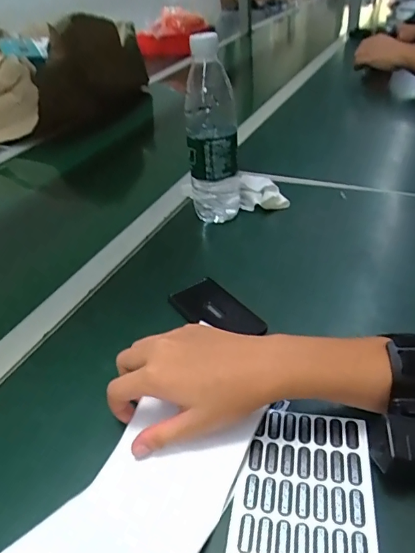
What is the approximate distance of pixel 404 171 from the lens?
823 millimetres

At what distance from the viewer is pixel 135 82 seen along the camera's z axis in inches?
49.50

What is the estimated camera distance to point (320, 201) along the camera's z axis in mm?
653

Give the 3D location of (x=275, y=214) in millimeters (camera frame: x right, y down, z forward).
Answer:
(99, -90, 631)

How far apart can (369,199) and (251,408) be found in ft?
1.415

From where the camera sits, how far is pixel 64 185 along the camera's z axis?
42.93 inches

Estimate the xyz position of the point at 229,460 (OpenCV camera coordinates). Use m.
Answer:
(0.015, 0.132, 0.312)

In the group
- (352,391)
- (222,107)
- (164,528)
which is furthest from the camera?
(222,107)

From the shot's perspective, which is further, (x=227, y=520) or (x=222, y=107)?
(x=222, y=107)

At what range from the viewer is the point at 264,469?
31.0 centimetres

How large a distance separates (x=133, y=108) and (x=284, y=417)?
1158mm

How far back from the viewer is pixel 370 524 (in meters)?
0.275

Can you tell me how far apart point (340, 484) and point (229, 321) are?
186mm

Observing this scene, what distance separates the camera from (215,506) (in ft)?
0.950

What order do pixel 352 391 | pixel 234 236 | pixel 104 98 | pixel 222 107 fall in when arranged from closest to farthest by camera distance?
pixel 352 391
pixel 222 107
pixel 234 236
pixel 104 98

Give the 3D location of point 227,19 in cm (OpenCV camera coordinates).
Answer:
(11.1, -140.5, 238.4)

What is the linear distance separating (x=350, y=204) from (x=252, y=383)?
1.381ft

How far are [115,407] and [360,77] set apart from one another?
3.835ft

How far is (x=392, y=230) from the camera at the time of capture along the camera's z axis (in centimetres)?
60.7

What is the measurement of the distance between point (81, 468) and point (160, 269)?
10.67 inches

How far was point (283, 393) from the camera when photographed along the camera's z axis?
0.304 m

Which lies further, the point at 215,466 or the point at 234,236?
the point at 234,236

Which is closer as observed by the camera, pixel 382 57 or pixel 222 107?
pixel 222 107
